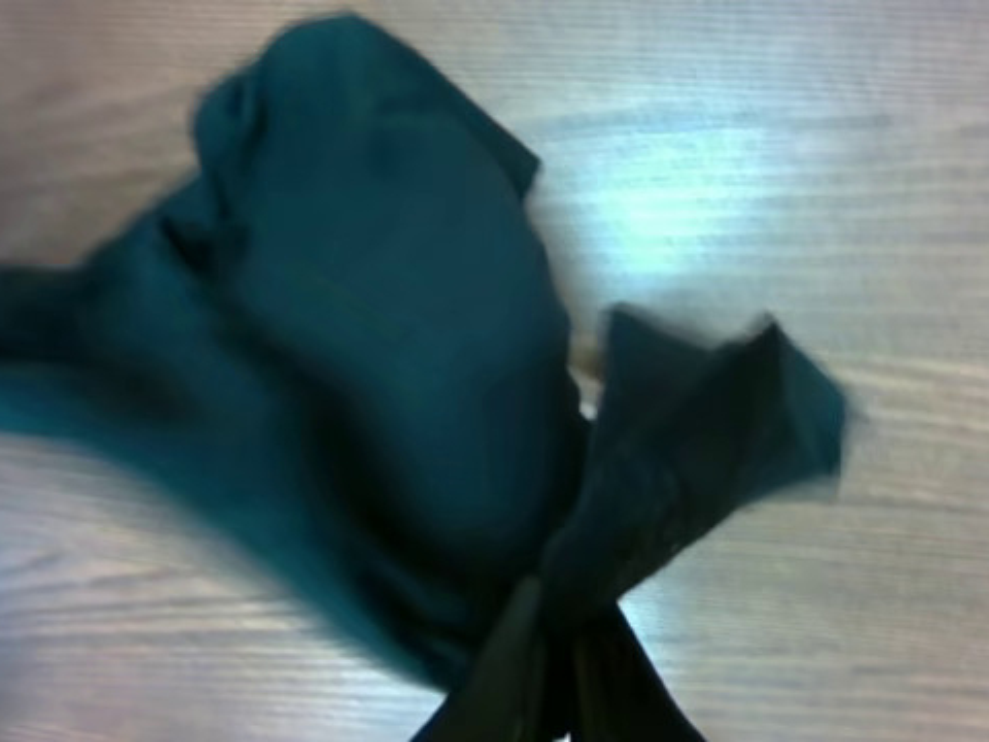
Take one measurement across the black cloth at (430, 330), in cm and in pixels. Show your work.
True size ≈ 27.1 cm
Edge pixels: (278, 571), (536, 164)
Size in the image = √((536 − 278)² + (571 − 164)²) = 482 px
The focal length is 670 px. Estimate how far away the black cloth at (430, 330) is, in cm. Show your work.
Depth = focal length × true size / size in the image = 670 × 27.1 / 482 = 37.7 cm
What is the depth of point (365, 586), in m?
0.37
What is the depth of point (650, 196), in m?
0.34
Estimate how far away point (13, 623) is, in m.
0.43
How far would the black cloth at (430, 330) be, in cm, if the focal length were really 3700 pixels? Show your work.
Depth = focal length × true size / size in the image = 3700 × 27.1 / 482 = 208.0 cm
